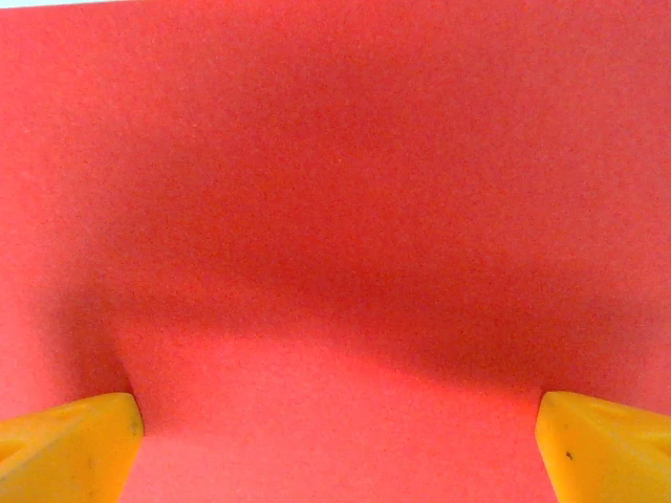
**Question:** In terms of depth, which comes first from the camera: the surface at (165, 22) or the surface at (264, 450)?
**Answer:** surface at (165, 22)

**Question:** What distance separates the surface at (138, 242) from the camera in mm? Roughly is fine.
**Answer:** 81

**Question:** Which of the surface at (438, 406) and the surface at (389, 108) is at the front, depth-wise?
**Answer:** surface at (389, 108)

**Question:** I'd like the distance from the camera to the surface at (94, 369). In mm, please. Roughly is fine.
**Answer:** 90

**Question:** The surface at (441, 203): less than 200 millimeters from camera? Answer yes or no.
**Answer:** yes

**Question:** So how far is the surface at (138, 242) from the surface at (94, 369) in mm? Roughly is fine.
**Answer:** 32

